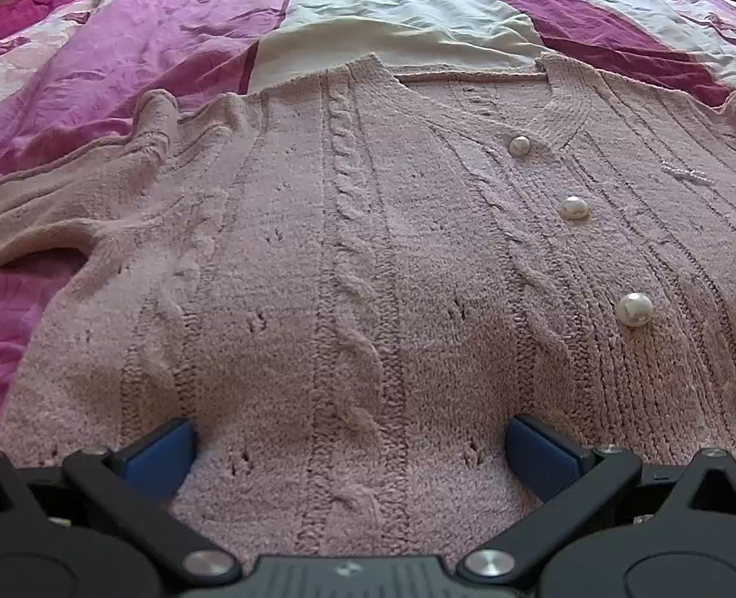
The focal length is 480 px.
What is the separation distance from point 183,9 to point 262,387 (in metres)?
0.802

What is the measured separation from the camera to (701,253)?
178 millimetres

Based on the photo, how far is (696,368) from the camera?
0.447 ft

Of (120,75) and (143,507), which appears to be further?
(120,75)

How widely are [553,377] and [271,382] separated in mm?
89

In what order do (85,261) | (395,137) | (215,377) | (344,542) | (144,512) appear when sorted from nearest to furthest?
(144,512) → (344,542) → (215,377) → (85,261) → (395,137)

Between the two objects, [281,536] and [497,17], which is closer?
[281,536]

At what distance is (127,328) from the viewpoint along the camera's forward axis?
16.1cm

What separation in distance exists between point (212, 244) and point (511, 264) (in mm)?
126

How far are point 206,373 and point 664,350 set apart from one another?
154 millimetres

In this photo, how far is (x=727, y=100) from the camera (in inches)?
12.35

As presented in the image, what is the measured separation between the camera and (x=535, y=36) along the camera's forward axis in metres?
0.421

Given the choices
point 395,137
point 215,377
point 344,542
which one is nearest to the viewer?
point 344,542

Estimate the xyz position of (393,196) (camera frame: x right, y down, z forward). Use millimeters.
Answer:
(12, -49, 226)

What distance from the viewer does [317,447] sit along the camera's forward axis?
129 mm

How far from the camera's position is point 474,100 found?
12.62 inches

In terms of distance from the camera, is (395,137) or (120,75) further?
(120,75)

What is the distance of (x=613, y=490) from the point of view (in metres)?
0.074

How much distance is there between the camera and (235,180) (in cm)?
25.7

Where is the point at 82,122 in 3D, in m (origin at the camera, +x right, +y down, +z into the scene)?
(-0.231, -0.146, 0.324)

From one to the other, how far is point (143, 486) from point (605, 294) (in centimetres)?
15.8

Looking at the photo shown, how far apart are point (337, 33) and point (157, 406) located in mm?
397

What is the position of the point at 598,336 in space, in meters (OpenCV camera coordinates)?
(0.077, 0.012, 0.149)
